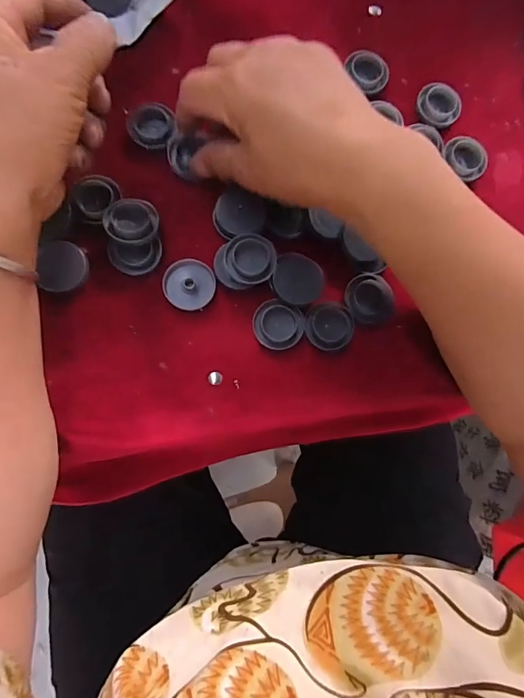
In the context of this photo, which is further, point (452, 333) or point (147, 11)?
point (147, 11)

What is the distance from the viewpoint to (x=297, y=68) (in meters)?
0.192

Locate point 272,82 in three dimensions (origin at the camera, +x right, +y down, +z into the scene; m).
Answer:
(0.005, -0.130, 0.193)

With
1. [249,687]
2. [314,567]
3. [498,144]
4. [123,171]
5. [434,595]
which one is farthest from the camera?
[498,144]

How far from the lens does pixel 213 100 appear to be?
208 millimetres

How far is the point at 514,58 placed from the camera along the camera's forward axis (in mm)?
317

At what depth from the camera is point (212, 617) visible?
0.233 metres

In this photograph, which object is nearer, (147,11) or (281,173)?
(281,173)

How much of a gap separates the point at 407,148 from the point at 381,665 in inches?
10.55

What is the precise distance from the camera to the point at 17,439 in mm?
206

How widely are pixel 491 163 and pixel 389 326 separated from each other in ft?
0.510

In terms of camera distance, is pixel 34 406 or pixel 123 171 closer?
pixel 34 406

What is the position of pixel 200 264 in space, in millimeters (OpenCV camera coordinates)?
(-40, -56, 261)

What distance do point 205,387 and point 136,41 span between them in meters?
0.255

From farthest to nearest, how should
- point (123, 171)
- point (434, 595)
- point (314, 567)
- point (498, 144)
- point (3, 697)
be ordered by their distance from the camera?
point (498, 144) → point (123, 171) → point (314, 567) → point (434, 595) → point (3, 697)

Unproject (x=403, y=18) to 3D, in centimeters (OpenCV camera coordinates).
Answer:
(11.3, -26.5, 31.6)

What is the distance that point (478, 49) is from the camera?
319 millimetres

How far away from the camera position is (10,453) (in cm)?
20.3

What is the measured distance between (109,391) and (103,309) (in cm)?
5.4

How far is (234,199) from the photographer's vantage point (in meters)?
0.265

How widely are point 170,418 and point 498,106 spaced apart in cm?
34.4

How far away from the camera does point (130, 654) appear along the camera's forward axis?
0.223 m

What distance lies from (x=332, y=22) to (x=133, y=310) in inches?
10.60
